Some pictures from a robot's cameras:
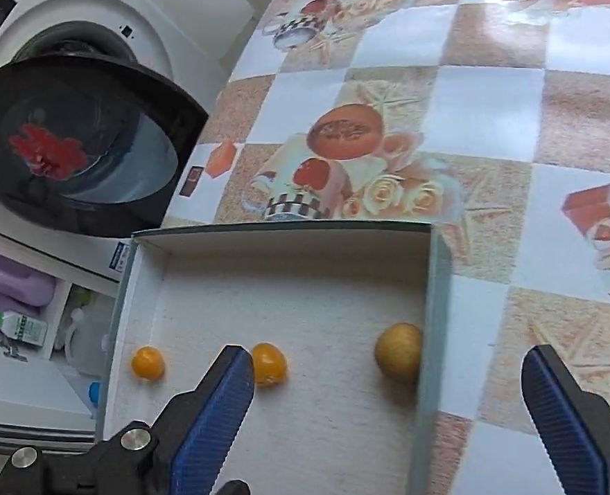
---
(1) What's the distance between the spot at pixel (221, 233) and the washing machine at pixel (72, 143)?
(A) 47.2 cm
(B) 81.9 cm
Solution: A
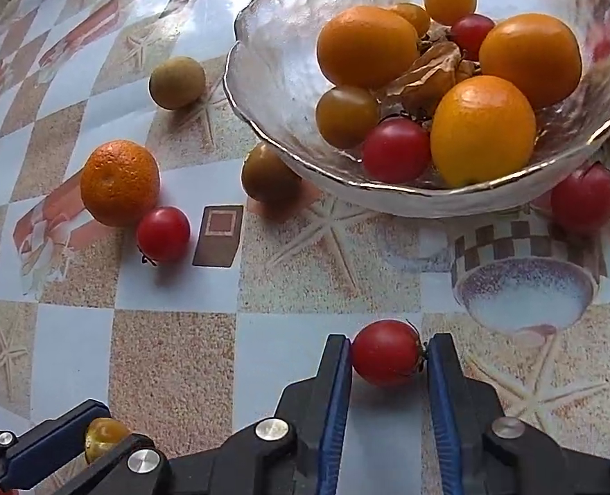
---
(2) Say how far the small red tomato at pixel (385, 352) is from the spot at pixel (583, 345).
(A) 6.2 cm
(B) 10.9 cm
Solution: A
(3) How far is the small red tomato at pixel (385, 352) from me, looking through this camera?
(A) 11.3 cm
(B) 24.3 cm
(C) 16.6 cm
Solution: A
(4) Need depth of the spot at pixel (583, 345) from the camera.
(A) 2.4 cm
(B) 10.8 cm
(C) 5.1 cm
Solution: B
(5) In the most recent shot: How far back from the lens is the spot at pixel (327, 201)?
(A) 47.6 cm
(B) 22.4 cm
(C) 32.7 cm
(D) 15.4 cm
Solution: D
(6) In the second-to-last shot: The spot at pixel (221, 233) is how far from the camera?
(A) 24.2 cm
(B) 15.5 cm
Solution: A
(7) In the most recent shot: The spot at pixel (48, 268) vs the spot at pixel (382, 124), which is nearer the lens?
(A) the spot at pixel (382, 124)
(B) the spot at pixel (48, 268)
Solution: A
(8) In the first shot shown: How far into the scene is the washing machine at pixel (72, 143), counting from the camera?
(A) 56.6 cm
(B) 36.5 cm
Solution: A
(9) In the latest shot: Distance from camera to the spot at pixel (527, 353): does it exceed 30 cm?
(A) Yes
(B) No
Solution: B
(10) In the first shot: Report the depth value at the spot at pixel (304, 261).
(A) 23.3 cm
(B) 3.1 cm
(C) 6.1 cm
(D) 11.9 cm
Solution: A
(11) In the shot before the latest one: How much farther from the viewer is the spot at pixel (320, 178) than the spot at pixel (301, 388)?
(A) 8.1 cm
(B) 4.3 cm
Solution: B
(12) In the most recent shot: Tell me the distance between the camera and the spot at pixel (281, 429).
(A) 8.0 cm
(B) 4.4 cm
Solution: A
